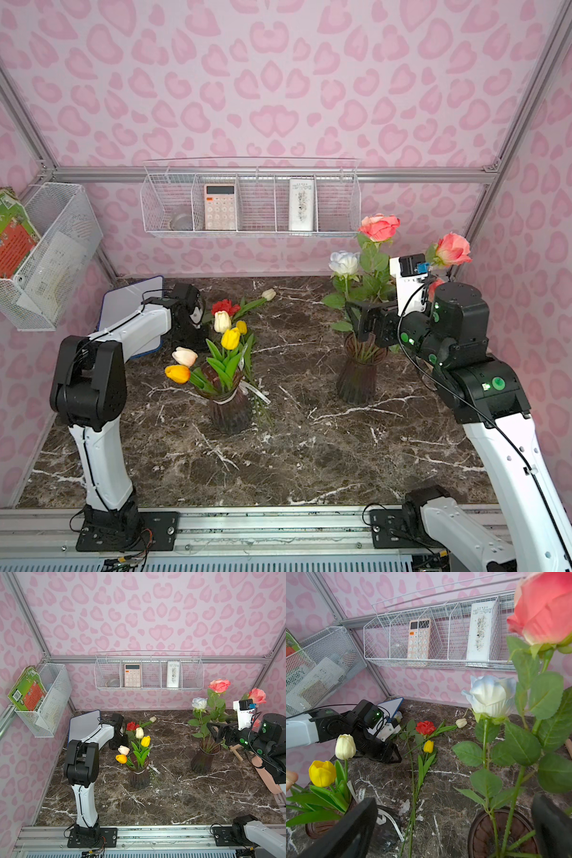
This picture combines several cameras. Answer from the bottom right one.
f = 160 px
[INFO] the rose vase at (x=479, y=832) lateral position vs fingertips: right: 40 mm
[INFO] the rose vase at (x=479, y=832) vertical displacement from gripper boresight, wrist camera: down: 162 mm
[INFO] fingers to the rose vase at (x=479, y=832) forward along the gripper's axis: 78 mm
